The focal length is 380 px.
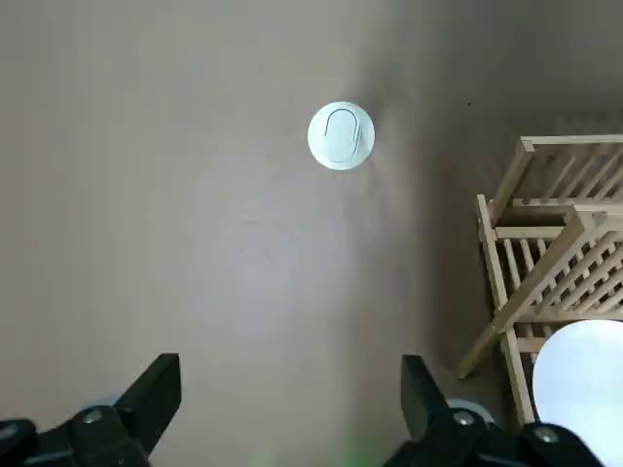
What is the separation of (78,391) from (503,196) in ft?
2.595

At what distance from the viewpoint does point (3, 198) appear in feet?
2.040

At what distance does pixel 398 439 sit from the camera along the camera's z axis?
2.156 ft

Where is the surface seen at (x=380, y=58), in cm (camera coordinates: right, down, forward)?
(9.4, -25.4, 52.9)

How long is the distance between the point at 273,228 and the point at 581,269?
15.79 inches

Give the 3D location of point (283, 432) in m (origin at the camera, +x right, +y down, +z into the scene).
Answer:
(-0.053, 0.347, 0.674)

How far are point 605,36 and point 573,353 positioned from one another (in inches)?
16.44

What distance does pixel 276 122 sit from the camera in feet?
1.836

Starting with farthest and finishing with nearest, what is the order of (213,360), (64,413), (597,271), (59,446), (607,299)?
(64,413)
(213,360)
(607,299)
(597,271)
(59,446)

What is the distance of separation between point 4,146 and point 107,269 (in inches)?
9.93

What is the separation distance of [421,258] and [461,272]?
68mm

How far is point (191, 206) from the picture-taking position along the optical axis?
1.966ft

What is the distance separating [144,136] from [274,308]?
34.1 centimetres

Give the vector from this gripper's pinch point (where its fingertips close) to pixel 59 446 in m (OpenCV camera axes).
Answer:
(-0.054, 0.000, -0.064)

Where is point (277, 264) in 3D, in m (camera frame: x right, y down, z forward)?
(-0.057, 0.041, 0.608)

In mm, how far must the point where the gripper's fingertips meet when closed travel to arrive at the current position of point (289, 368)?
520

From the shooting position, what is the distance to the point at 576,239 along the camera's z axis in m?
0.299

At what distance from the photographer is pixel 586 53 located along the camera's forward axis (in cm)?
50.6

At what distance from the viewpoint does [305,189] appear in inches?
22.74

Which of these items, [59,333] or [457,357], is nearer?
[457,357]

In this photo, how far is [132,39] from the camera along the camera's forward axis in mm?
551

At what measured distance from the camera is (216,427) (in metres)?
0.684

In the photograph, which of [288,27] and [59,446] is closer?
[59,446]

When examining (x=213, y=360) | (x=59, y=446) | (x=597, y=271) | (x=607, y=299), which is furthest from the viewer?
(x=213, y=360)

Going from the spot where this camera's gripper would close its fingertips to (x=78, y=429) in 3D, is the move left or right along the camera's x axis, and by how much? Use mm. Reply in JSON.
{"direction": "left", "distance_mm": 50}

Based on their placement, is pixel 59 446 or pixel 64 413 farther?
pixel 64 413

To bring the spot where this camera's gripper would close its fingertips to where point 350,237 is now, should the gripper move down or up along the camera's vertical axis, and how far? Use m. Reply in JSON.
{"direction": "up", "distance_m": 0.052}
